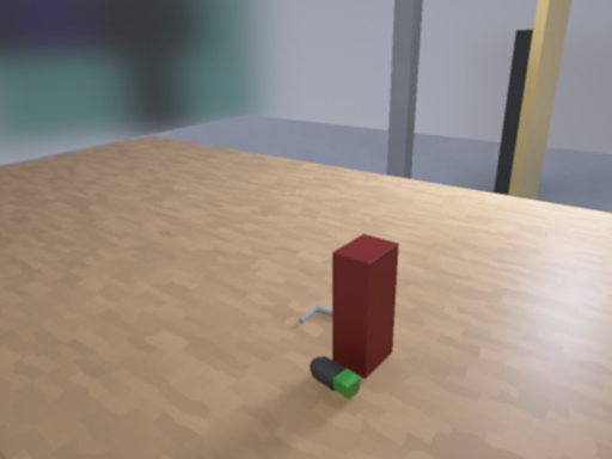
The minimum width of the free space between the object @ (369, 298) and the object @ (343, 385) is 8 mm.
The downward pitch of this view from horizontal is 23°.
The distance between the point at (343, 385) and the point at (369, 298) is 66 mm.
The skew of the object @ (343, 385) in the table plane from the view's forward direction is 43°.
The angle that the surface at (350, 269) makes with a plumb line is 0°.
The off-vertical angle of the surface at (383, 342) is 0°.
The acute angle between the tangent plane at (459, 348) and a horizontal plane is 0°.
